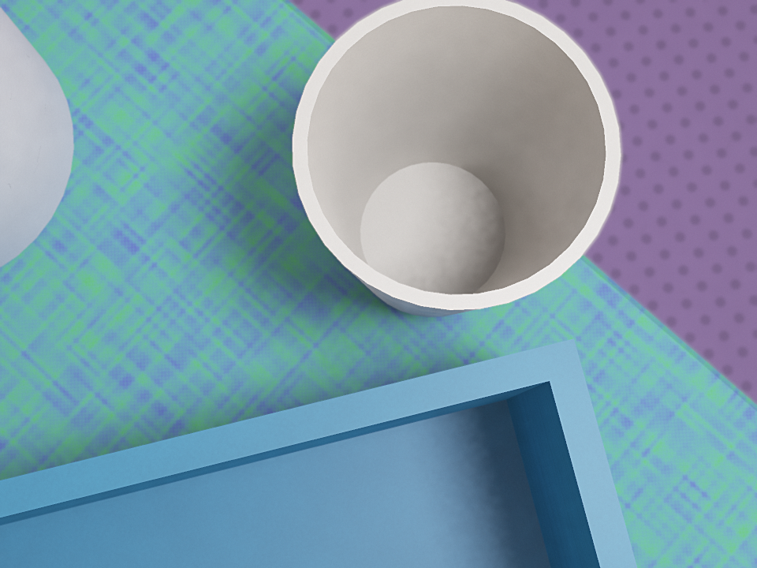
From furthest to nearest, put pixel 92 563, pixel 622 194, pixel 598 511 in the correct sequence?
pixel 622 194 > pixel 92 563 > pixel 598 511

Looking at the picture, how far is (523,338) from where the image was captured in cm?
29.9

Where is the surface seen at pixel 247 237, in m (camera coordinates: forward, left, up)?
(0.303, 0.037, 0.013)

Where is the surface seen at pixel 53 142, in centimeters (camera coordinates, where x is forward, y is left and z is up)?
(28.8, 8.7, 3.8)

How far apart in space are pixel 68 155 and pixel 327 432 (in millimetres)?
130

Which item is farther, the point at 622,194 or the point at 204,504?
the point at 622,194

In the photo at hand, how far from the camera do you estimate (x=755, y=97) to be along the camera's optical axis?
1.101 m

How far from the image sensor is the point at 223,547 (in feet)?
0.940

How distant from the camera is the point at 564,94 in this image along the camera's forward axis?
23.1 centimetres

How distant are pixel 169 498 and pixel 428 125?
0.121 m

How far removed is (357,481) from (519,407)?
1.95 inches

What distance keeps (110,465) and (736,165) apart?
97.8 centimetres

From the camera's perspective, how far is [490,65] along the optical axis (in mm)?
243

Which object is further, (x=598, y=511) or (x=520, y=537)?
(x=520, y=537)

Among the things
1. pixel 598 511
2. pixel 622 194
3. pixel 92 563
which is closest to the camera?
pixel 598 511

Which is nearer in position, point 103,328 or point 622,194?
point 103,328

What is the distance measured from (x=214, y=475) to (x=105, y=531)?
32mm

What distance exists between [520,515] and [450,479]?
0.83 inches

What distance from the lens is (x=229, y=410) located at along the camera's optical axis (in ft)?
0.968

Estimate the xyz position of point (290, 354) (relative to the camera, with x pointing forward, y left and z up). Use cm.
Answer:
(29.8, 2.4, -2.0)

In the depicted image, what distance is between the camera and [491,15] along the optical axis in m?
0.223

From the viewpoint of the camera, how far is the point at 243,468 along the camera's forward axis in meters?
0.290

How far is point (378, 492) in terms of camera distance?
0.289 metres
